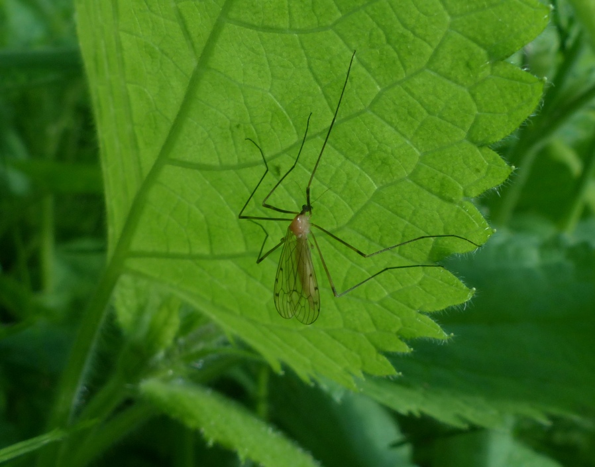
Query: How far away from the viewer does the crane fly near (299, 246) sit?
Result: 8.9 centimeters
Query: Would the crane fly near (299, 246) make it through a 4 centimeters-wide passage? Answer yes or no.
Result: Yes
